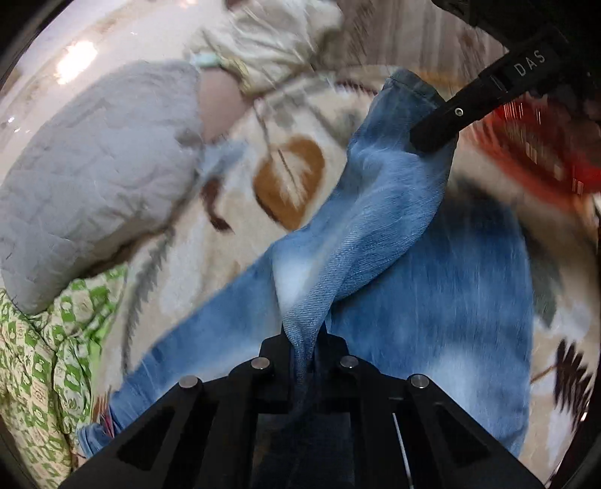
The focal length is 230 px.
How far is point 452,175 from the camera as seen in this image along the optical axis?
0.194m

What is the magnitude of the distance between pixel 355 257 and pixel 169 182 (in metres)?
0.278

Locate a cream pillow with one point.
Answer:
[263, 38]

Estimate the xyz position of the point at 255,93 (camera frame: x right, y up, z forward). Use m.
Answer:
(-0.105, 0.398, 0.444)

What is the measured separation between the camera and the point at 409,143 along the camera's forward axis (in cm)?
12.7

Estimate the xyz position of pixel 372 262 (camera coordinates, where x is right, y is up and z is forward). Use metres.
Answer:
(0.045, -0.003, 0.137)

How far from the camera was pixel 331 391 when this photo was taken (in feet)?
0.232

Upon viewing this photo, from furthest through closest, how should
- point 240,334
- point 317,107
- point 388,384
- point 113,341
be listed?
point 317,107 > point 113,341 > point 240,334 > point 388,384

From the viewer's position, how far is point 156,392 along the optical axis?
0.155 metres

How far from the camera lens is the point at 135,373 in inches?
6.74

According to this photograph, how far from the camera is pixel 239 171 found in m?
0.304

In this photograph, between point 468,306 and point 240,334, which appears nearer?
point 468,306

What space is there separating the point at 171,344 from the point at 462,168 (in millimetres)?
356

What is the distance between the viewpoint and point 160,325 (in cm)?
22.2

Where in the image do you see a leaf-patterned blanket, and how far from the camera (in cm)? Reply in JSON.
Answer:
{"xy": [289, 177], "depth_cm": 26.8}

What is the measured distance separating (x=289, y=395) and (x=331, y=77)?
0.568 metres

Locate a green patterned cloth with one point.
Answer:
[38,357]

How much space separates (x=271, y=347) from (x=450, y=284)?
119 mm

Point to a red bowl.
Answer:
(545, 158)

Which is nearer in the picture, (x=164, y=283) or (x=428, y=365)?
(x=428, y=365)

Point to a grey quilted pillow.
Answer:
[94, 169]

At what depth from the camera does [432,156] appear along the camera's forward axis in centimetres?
11.9
